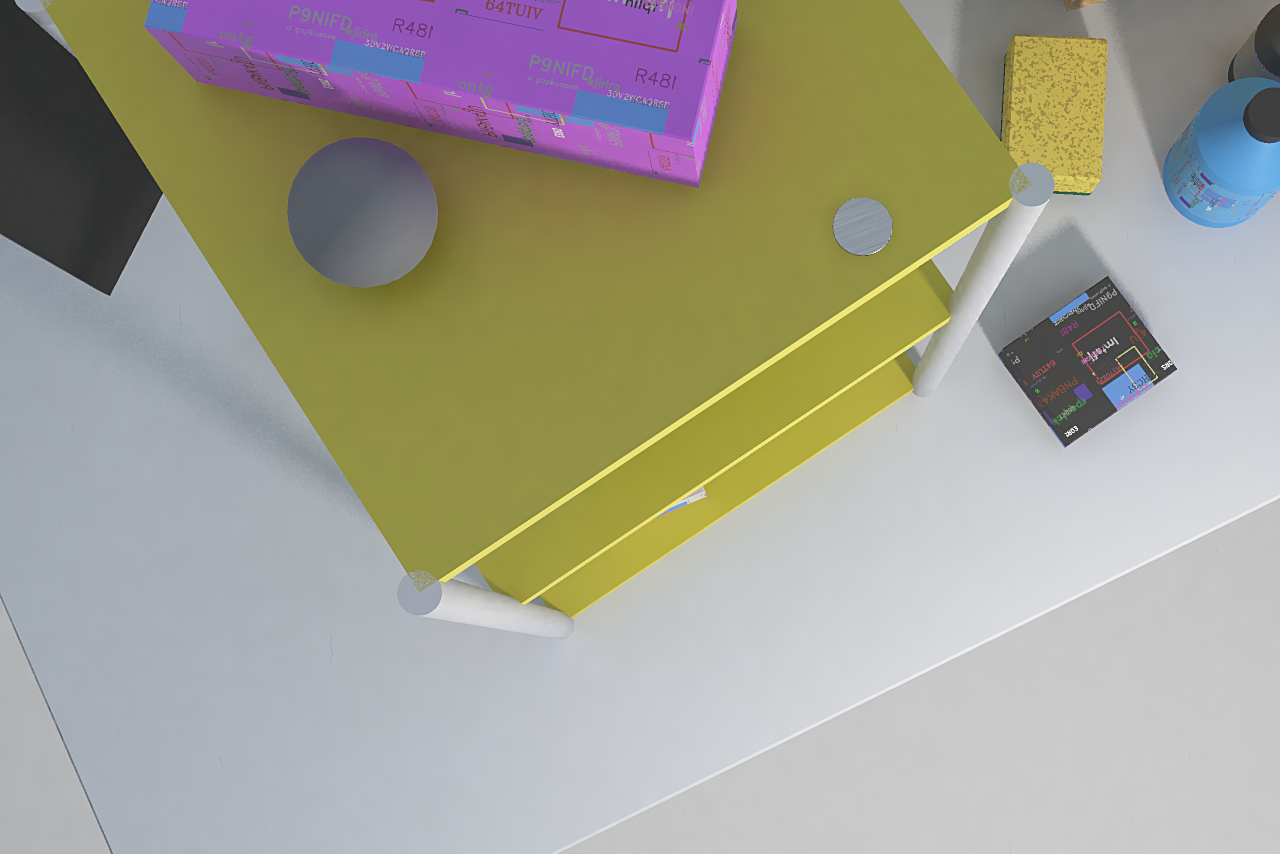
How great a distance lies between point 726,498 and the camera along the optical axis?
1244 mm

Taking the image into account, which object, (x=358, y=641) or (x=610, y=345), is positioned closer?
(x=610, y=345)

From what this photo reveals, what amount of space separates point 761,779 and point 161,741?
97.3cm

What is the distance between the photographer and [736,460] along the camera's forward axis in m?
1.00

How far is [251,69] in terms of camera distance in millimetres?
733

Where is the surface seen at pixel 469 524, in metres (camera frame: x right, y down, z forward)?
(-0.066, 0.038, 0.744)

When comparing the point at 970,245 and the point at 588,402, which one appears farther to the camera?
the point at 970,245

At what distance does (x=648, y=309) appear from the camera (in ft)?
2.46

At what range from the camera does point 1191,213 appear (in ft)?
4.10

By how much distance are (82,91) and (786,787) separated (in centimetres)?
131.3

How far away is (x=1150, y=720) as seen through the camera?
2.09 metres

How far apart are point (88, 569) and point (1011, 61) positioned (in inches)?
27.24

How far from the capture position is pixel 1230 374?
4.100 feet

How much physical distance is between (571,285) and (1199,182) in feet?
1.93

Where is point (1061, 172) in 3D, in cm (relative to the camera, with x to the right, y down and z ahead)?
(27.0, -16.3, 123.4)

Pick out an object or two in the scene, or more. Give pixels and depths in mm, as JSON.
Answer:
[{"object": "bottle", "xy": [1227, 155], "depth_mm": 1154}, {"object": "ball", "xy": [362, 212], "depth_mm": 705}]

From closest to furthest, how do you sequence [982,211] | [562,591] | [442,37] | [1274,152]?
[442,37], [982,211], [1274,152], [562,591]

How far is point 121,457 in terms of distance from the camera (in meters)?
1.29
